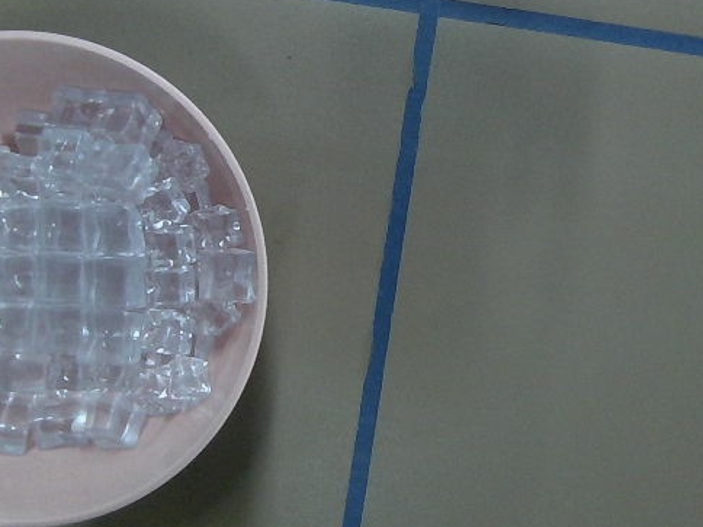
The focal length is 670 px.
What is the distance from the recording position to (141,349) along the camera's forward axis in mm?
317

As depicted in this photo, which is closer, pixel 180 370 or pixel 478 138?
pixel 180 370

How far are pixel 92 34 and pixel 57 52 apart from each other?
3.84 inches

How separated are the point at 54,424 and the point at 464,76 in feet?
0.889

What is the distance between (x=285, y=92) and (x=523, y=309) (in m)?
0.177

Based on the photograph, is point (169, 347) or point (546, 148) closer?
point (169, 347)

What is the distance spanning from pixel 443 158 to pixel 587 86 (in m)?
0.088

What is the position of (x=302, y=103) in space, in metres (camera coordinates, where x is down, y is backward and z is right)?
(-0.087, -0.365, -0.027)

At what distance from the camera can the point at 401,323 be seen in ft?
1.216

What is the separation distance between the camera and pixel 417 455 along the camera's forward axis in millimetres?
375

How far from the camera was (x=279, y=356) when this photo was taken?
373 millimetres

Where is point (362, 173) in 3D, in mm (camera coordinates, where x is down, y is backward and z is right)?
(-49, -366, 6)

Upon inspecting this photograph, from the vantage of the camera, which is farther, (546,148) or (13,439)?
(546,148)

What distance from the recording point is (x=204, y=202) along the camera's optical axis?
0.322m

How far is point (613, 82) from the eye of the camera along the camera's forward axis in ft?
1.183

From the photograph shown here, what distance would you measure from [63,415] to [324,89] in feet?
0.688

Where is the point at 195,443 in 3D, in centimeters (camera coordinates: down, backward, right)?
(7.5, -28.3, -6.5)

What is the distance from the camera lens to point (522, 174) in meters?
0.365

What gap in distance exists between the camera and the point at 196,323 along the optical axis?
1.060 feet

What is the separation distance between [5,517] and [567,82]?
1.111 ft

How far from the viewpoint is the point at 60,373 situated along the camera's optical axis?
31.5 cm
